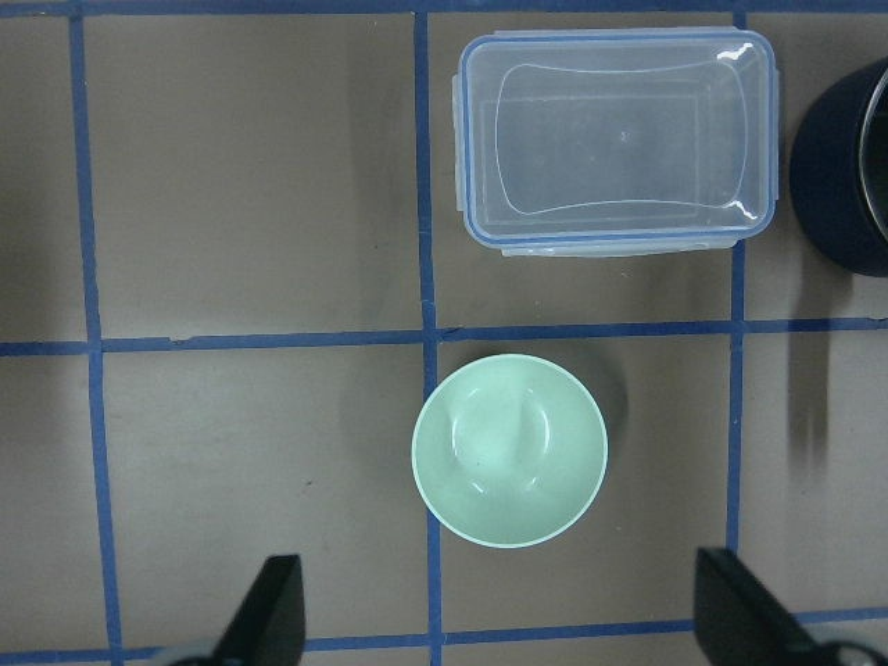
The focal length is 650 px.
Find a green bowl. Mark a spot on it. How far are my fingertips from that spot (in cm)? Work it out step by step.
Where the fingertips would meet: pixel (494, 565), depth ≈ 16.0 cm
Green bowl: pixel (509, 436), depth ≈ 48.4 cm
Forward = object depth - fingertip depth = 48.4 - 16.0 = 32.4 cm
Right of the fingertips ≈ 3.5 cm
Down from the fingertips ≈ 2.0 cm
Straight-line distance = √(forward² + right² + down²) = √(32.4² + 3.5² + 2.0²) = 32.6 cm
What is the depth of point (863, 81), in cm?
42.5
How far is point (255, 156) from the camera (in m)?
0.463
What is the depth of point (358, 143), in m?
0.467
